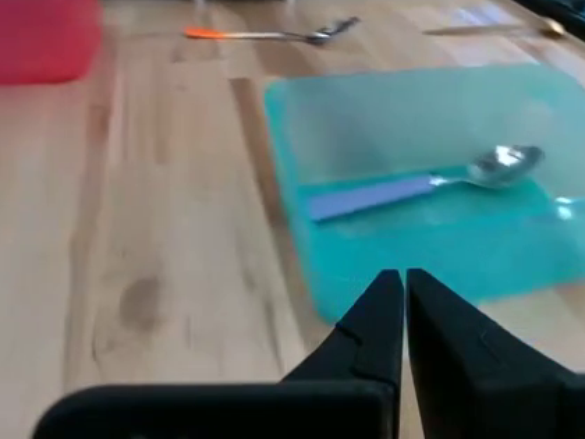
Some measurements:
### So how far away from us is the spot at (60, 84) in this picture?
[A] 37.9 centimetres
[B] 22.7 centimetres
[A] 37.9 centimetres

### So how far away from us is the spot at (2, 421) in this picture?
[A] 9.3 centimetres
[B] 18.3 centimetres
[B] 18.3 centimetres

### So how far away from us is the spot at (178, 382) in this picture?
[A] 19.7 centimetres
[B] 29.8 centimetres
[A] 19.7 centimetres

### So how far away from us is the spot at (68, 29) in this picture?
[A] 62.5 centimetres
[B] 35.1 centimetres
[B] 35.1 centimetres

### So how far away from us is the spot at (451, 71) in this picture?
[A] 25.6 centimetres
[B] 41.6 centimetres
[A] 25.6 centimetres

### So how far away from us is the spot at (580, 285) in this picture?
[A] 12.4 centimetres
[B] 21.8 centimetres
[B] 21.8 centimetres

